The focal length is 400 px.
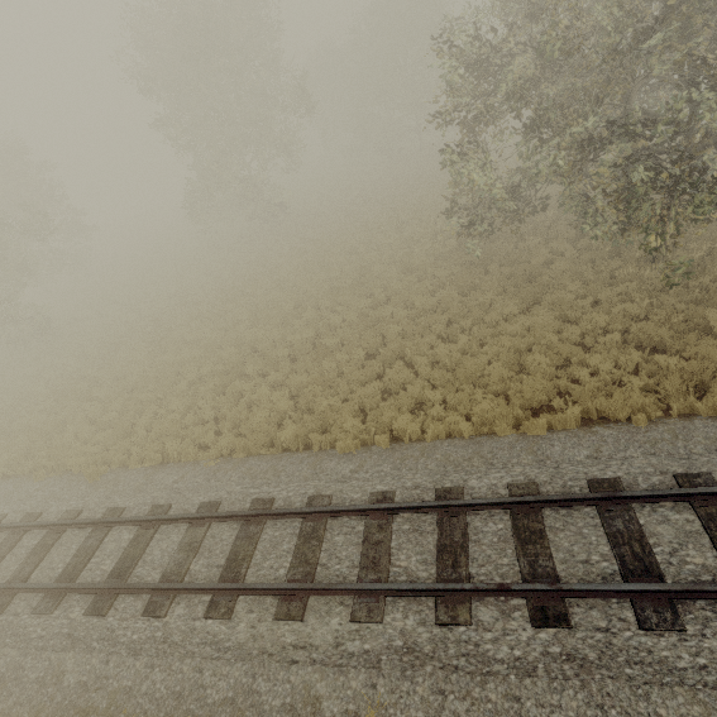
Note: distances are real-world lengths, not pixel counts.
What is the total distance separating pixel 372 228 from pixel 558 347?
17388mm

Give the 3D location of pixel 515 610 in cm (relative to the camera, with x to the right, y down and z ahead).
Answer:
(237, 380, 593)

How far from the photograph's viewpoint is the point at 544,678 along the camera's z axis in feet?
17.3

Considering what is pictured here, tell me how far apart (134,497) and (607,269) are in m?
16.0

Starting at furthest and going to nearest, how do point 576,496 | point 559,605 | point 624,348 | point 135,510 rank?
point 624,348 > point 135,510 > point 576,496 > point 559,605

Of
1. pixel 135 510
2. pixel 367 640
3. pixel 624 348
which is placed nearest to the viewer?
pixel 367 640

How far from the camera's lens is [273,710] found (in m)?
5.93

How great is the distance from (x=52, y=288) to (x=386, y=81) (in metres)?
34.6

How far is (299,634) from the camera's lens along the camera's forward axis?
657 centimetres

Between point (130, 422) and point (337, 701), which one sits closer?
point (337, 701)

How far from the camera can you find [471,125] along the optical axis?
12.8 m

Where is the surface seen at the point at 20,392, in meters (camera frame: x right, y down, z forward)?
(-15.48, 1.60, 19.10)

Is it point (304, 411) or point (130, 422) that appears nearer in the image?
point (304, 411)

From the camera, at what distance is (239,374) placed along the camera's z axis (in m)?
15.1

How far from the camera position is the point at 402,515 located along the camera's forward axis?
7.81 m

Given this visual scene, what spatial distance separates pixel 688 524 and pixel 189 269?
1167 inches

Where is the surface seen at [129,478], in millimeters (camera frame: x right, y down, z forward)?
(-6387, 3378, 11465)

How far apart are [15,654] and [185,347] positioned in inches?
488

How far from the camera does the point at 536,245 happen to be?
16408 mm

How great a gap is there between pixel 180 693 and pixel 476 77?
1625cm

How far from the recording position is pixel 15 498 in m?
12.2

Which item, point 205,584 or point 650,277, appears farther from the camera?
point 650,277

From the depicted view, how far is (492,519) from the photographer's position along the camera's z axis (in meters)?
7.21
